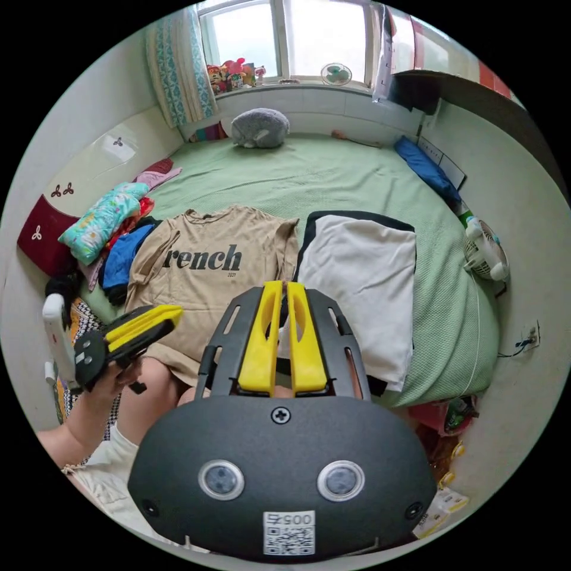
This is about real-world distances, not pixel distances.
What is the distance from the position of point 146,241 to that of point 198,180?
513 mm

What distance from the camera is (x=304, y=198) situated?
582 millimetres

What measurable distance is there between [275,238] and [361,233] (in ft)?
0.833

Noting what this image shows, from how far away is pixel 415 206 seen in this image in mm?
567

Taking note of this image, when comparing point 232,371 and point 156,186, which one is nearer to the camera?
point 232,371

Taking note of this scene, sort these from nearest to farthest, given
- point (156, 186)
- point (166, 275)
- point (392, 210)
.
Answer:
point (166, 275) → point (392, 210) → point (156, 186)

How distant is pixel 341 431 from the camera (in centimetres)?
4.0

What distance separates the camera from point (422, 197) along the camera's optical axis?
59.8 cm

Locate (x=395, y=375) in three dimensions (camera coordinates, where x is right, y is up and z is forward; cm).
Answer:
(19.7, -15.7, 23.9)

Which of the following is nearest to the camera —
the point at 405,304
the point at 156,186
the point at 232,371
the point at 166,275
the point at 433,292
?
the point at 232,371

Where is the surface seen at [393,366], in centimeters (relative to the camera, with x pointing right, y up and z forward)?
(19.1, -13.9, 24.2)

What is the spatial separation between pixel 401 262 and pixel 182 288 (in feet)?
1.954

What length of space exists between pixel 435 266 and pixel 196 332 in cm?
76.4

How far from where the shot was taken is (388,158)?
2.642 ft

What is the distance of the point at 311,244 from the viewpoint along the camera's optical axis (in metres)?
0.346

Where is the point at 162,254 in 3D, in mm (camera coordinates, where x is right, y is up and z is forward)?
(-455, 125, 495)

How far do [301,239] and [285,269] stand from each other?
11.7cm

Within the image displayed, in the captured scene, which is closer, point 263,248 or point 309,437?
point 309,437

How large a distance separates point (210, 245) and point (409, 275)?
580 mm

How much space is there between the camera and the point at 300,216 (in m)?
0.539

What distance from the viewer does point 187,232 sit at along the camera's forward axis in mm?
550

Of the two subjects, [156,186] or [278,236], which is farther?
[156,186]

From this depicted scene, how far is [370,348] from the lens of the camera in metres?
0.251
